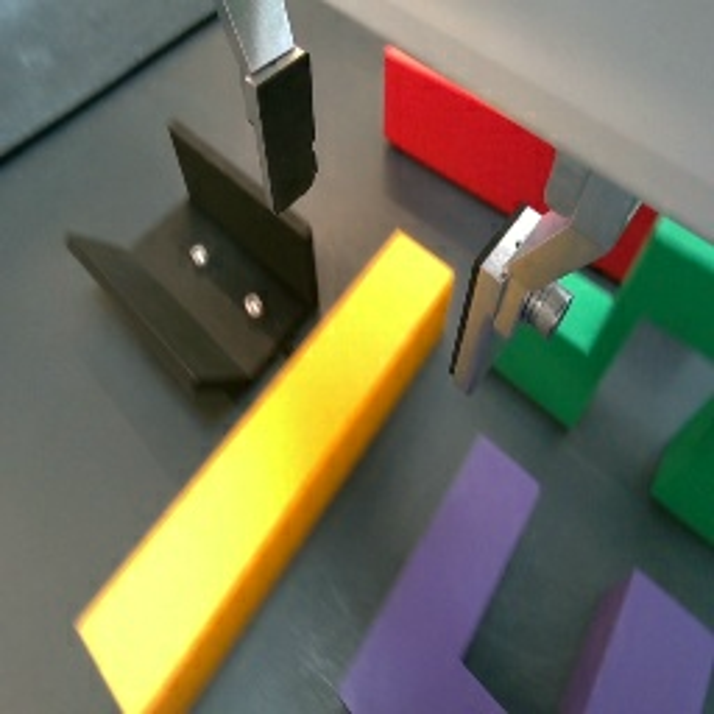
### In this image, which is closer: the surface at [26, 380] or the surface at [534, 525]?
the surface at [534, 525]

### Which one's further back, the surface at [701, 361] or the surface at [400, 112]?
the surface at [400, 112]

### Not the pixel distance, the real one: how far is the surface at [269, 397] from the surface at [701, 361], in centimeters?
23.9 centimetres

